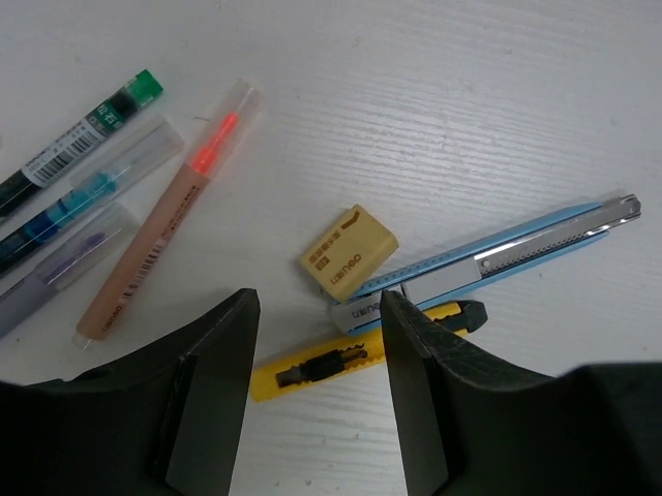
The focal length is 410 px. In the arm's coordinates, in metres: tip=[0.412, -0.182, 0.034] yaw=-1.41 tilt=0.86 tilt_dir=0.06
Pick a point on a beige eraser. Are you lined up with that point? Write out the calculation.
Beige eraser: at (357, 245)
Spot straight below the gripper: (314, 291)
Offset right in the picture ≈ 0.015 m
Offset up in the picture ≈ 0.019 m
Picture right, in the arm's axes = (cos(yaw), sin(yaw)) = (cos(-1.41), sin(-1.41)) = (0.160, -0.987)
Picture up, in the arm's axes = (-sin(yaw), cos(yaw)) = (0.987, 0.160)
Move = offset right · picture right + offset up · picture up = 0.015 · (0.160, -0.987) + 0.019 · (0.987, 0.160) = (0.021, -0.012) m
Goal = tip + move = (0.412, -0.182) + (0.021, -0.012) = (0.433, -0.194) m
Length of the move = √(0.021² + (-0.012)²) = 0.024 m
Lined up (within 0.02 m)? 0.024 ≥ 0.02, so no
